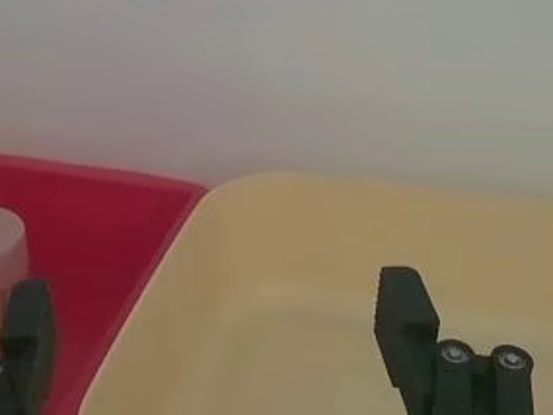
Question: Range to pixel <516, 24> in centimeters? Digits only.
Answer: 40.8

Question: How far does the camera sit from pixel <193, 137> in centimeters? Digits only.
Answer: 48.5

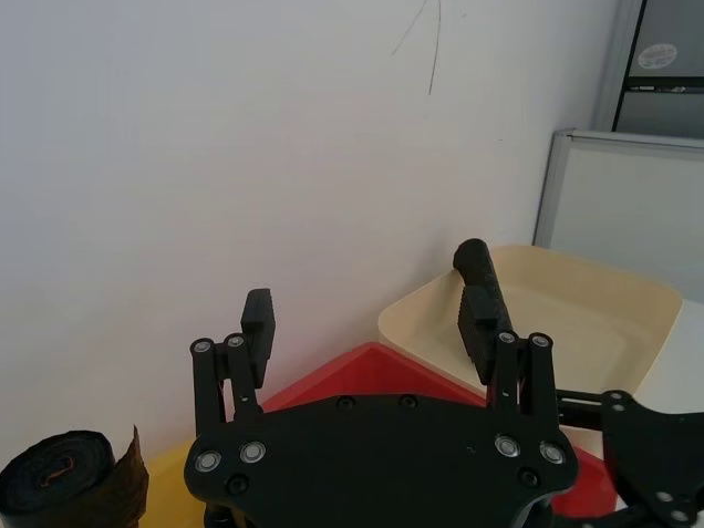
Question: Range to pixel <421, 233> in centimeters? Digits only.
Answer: 58.6

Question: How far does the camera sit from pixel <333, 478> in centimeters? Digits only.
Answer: 10.1

